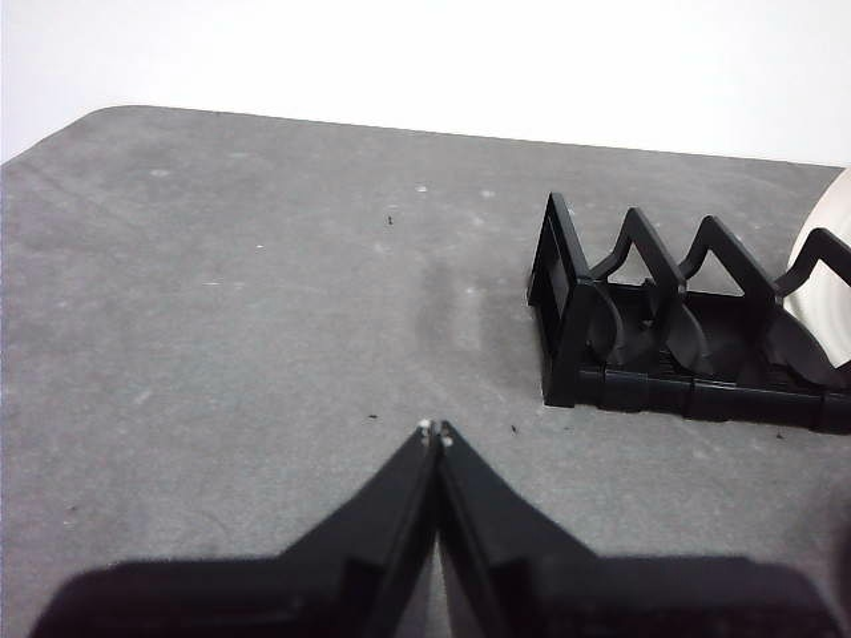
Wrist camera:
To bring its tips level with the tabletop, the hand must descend 4.6 in.
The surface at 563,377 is 0.7 in above the tabletop.
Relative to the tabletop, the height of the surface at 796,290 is 1.2 in.
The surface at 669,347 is 0.9 in above the tabletop.
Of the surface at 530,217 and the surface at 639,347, the surface at 639,347 is higher.
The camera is 8.4 in above the tabletop.
